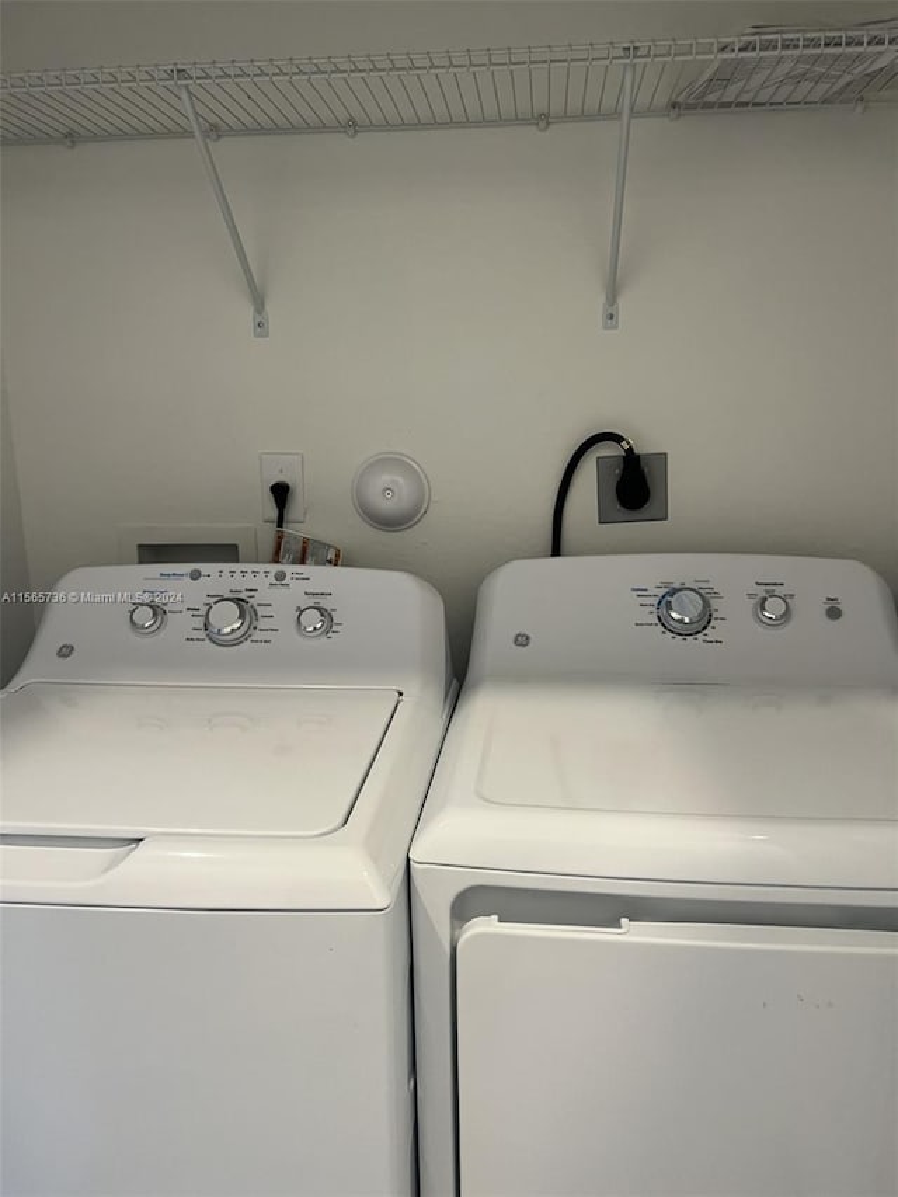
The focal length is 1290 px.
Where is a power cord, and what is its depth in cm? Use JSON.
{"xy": [623, 489], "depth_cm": 203.3}
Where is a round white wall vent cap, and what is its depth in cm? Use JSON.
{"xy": [390, 491], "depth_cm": 207.5}
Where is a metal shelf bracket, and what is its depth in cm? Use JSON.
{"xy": [616, 216], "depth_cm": 189.7}
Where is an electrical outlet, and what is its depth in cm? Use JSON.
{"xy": [611, 484], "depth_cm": 205.2}
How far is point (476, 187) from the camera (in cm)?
199.8
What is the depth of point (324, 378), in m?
2.078
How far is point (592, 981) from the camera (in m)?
1.404
